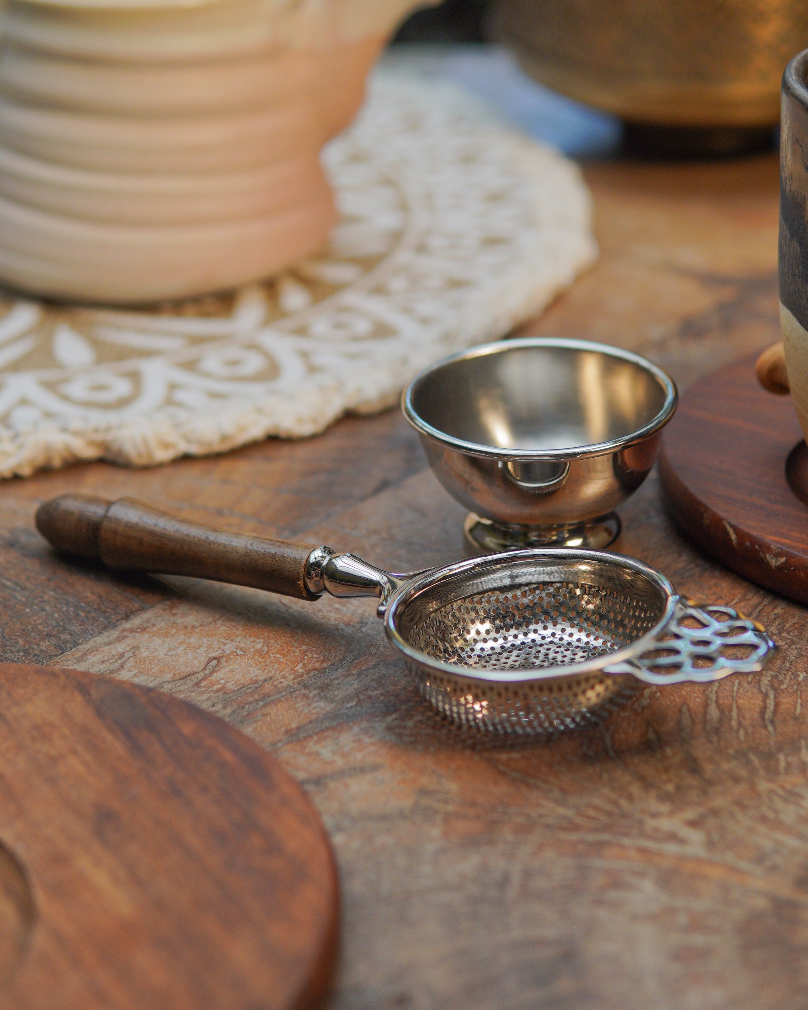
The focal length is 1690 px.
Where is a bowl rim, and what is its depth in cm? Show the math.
Position in the image: (550, 451)
Edges: (401, 405), (678, 397)
Size in pixels = √((678 − 401)² + (405 − 397)²) = 277 px
Real size ≈ 6.7 cm
Depth = focal length × real size / size in pixels = 1690 × 6.7 / 277 = 40.9 cm
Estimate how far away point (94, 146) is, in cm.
56.4
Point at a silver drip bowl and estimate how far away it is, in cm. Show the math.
Position in the image: (541, 436)
Edges: (422, 442), (661, 432)
Size in pixels = √((661 − 422)² + (442 − 432)²) = 239 px
Real size ≈ 6.2 cm
Depth = focal length × real size / size in pixels = 1690 × 6.2 / 239 = 43.8 cm
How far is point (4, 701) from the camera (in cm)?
36.6
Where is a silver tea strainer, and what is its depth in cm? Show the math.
Position in the image: (461, 611)
Edges: (36, 520), (758, 667)
Size in pixels = √((758 − 36)² + (667 − 520)²) = 737 px
Real size ≈ 16.7 cm
Depth = focal length × real size / size in pixels = 1690 × 16.7 / 737 = 38.3 cm
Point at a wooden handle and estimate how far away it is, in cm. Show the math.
Position in the image: (170, 546)
Edges: (36, 515), (305, 574)
Size in pixels = √((305 − 36)² + (574 − 515)²) = 275 px
Real size ≈ 6.7 cm
Depth = focal length × real size / size in pixels = 1690 × 6.7 / 275 = 41.2 cm
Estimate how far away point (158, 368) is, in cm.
53.9
